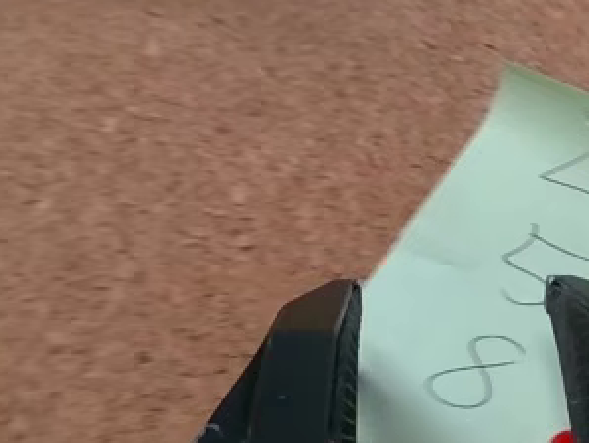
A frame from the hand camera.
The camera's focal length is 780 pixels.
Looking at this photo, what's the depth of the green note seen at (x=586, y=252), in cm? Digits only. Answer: 12.8
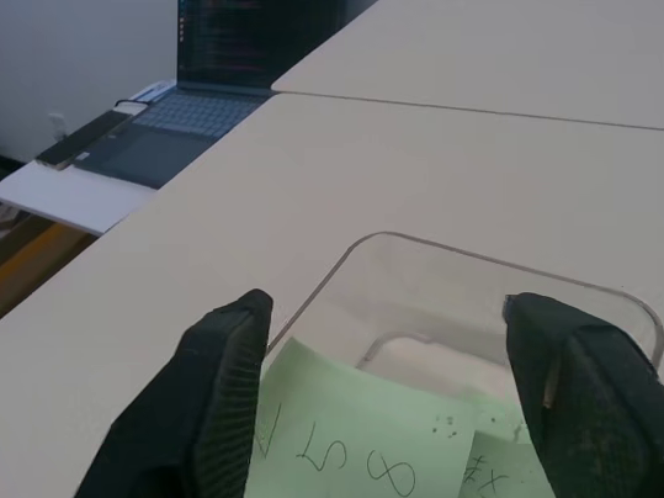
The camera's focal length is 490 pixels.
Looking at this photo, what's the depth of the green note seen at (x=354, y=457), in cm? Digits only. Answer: 15.5
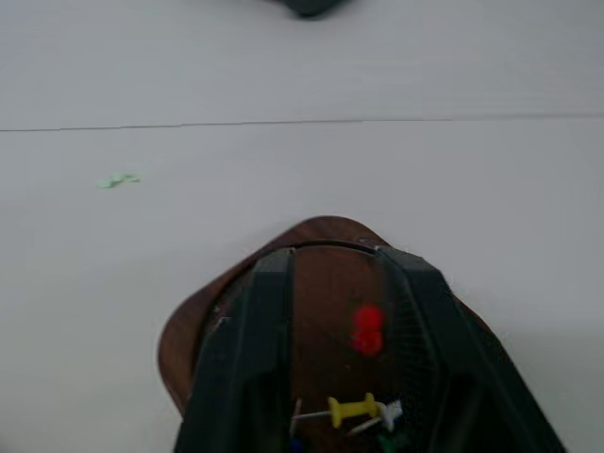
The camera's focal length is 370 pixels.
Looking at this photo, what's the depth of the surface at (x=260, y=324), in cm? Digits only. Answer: 6.5
